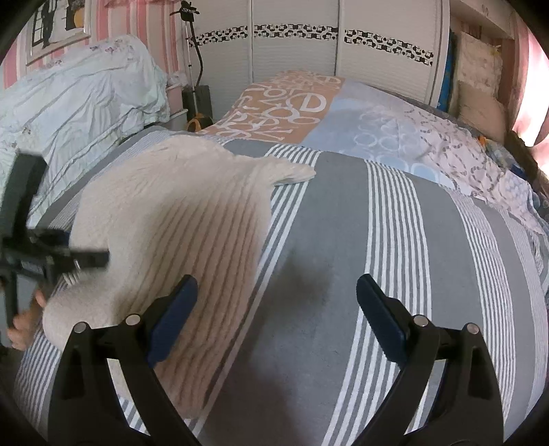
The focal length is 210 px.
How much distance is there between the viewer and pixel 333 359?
13.3 cm

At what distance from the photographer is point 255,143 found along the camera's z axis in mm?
387

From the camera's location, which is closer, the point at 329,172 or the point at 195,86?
the point at 329,172

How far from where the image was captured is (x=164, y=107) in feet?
4.890

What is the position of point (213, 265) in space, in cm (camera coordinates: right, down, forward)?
(-5.5, 4.1, 18.2)

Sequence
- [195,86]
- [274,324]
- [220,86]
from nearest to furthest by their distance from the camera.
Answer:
1. [274,324]
2. [195,86]
3. [220,86]

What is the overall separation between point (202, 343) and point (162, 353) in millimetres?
92

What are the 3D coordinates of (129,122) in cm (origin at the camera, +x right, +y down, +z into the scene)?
(-110.3, -74.1, 120.4)

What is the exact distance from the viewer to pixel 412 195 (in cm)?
28.2

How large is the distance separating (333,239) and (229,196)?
0.125 m

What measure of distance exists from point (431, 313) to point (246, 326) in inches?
7.15

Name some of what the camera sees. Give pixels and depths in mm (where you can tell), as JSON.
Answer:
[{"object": "pale blue rumpled duvet", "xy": [85, 89]}, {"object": "orange lettered blanket", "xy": [288, 102], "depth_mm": 1034}]

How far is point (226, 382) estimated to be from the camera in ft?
0.398

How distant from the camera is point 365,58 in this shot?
144.0 centimetres

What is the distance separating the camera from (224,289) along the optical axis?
0.173m

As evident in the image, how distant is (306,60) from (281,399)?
2.388 metres

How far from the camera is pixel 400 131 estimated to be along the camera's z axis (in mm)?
748

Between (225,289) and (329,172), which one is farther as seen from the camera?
(329,172)
